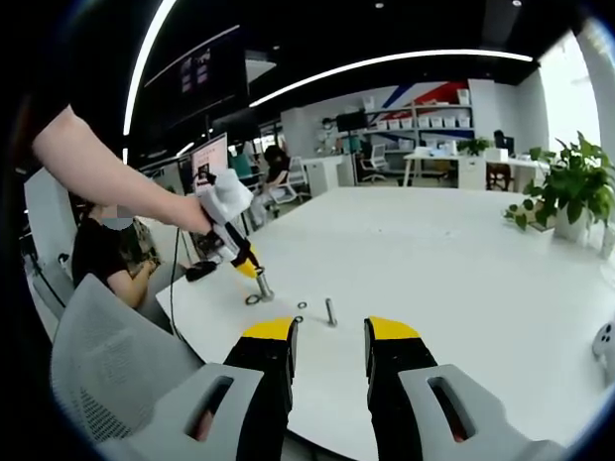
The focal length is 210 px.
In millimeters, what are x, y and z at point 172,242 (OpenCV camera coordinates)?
(-1392, 127, 1818)

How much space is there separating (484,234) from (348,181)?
371.1cm

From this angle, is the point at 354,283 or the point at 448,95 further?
the point at 448,95

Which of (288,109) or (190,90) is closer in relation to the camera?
(190,90)

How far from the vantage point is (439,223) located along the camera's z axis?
1.972ft

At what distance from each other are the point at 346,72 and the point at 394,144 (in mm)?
2350

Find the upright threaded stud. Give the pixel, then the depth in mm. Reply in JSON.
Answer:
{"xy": [264, 286], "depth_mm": 429}

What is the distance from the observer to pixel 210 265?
608 millimetres

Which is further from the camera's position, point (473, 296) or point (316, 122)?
point (316, 122)

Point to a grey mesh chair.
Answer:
[119,357]

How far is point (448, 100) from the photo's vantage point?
3418 millimetres

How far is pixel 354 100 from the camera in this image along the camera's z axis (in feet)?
15.44

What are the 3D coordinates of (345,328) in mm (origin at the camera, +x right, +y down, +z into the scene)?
(63, 169, 327)

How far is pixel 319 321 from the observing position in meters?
0.35

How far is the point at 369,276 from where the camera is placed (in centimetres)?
44.9

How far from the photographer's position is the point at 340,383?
0.758ft

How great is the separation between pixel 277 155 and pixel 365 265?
2.17m

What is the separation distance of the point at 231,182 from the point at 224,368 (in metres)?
0.29

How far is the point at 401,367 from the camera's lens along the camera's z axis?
59mm
